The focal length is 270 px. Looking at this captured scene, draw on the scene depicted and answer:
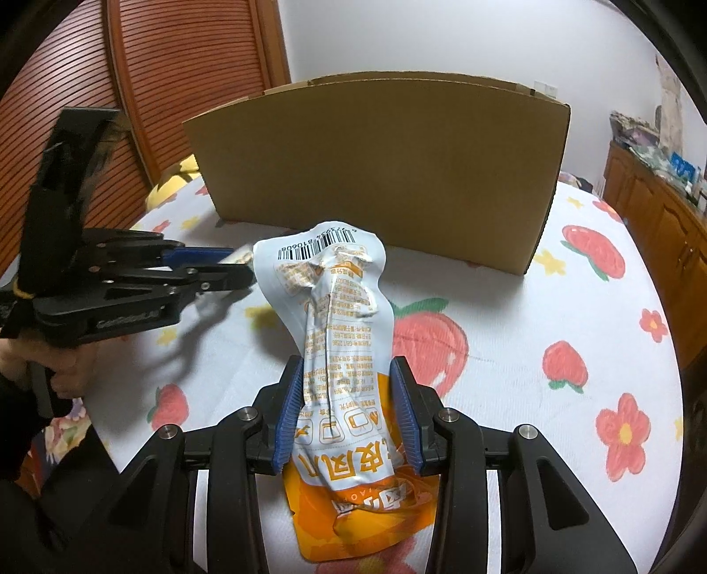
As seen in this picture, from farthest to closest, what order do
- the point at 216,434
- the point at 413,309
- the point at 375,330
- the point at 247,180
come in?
the point at 247,180 > the point at 413,309 > the point at 375,330 > the point at 216,434

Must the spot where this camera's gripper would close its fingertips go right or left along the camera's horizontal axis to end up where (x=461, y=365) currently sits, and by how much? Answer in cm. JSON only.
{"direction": "right", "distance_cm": 6.0}

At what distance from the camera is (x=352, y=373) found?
100 mm

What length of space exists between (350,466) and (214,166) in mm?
260

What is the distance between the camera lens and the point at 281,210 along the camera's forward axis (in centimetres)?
22.6

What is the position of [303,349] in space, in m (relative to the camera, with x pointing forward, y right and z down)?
(0.121, -0.020, 0.026)

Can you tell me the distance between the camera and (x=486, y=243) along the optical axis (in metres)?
0.162

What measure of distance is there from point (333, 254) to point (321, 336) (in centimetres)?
3.9

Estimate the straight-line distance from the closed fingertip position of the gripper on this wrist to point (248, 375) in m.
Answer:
0.060

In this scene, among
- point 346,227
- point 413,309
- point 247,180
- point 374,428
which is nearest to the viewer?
point 374,428

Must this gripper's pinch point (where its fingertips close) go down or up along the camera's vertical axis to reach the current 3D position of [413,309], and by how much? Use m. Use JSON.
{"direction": "up", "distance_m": 0.026}

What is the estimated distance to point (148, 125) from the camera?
22.91 inches

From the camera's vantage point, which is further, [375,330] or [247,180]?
[247,180]

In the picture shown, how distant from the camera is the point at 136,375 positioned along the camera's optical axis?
14.8 centimetres

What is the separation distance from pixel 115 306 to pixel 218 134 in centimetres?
16.9

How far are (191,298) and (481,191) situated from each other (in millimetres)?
178

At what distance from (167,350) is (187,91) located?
1012mm

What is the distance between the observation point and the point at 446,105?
109mm

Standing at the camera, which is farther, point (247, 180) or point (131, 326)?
point (247, 180)

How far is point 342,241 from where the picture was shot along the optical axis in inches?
5.05

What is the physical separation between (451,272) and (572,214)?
193 millimetres

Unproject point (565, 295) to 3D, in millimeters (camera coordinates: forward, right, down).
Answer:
(149, 157, 2)

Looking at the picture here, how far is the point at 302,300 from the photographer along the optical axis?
0.395 ft

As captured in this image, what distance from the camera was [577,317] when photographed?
0.441 ft

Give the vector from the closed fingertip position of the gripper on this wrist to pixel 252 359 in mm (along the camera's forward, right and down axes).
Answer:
(22, -57, 3)

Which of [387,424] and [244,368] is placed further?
[244,368]

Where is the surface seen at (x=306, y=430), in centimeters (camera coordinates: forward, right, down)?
(8.7, -1.4, 4.9)
